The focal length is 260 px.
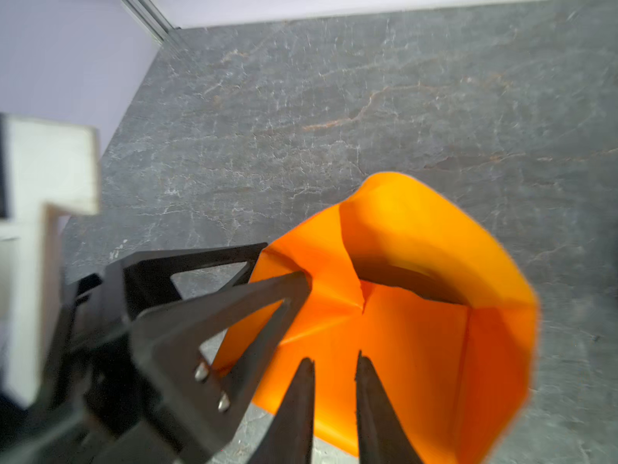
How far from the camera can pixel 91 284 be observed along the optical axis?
0.510ft

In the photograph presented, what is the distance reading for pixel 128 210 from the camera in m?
0.451

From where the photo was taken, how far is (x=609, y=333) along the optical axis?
184 mm

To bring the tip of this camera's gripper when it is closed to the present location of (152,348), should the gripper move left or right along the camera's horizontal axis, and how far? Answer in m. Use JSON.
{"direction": "left", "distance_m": 0.062}

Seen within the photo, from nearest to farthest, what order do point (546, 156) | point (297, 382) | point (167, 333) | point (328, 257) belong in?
point (297, 382)
point (167, 333)
point (328, 257)
point (546, 156)

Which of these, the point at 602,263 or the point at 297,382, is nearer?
the point at 297,382

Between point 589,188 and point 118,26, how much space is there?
77.6 centimetres

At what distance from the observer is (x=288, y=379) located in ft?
0.456

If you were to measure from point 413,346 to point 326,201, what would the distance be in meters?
0.211

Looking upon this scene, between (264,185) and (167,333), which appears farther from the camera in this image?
(264,185)

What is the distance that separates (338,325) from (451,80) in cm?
30.7

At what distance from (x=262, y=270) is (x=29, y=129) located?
0.111m

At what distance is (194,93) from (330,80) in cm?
25.9

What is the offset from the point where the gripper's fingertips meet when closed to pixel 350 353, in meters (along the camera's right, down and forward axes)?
(0.013, 0.011, 0.038)

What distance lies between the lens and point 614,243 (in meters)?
0.196

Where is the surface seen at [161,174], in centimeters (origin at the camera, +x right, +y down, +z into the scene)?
(-23.6, -8.8, 44.6)

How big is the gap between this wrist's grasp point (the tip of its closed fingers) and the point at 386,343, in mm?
45

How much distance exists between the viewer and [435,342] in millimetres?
120

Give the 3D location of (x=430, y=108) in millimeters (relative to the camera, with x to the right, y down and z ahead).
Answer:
(146, -138, 294)

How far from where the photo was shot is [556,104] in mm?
240

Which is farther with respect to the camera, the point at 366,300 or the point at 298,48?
the point at 298,48

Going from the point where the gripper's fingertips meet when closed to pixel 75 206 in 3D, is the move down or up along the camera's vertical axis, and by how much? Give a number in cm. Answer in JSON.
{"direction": "up", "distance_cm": 5.6}

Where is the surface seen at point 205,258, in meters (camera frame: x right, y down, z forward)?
(-0.064, 0.015, 0.171)

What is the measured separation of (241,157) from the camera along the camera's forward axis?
0.388 metres

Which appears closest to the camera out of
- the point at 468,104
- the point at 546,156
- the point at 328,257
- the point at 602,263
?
the point at 328,257

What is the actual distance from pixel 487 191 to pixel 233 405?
0.271 meters

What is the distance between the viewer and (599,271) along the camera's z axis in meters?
0.196
